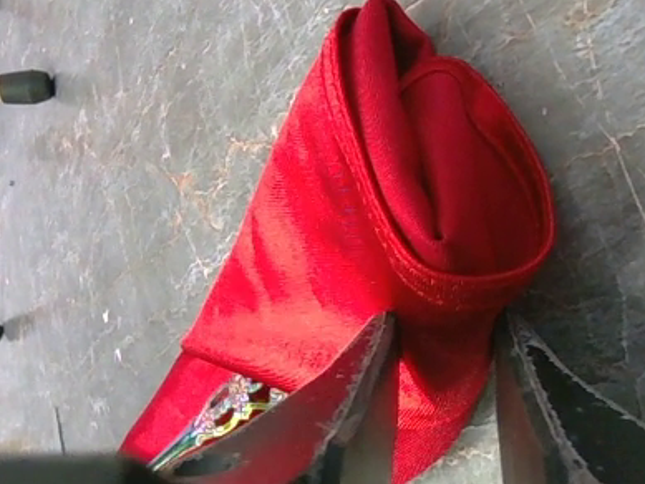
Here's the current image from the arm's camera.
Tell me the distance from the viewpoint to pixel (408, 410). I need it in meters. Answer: Pixel (408, 410) lies at roughly 0.156 m from the camera.
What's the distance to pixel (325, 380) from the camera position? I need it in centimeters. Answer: The distance between the lens and pixel (325, 380) is 10.7 cm.
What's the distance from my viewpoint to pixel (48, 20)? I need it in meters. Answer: Relative to the camera, pixel (48, 20) sits at a depth of 0.455 m.
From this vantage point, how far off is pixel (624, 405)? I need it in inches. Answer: The estimated depth of pixel (624, 405) from the camera is 4.9 in.
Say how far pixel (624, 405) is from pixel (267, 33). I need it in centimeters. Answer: Pixel (624, 405) and pixel (267, 33) sit about 16.0 cm from each other.
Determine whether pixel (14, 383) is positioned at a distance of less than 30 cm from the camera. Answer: No
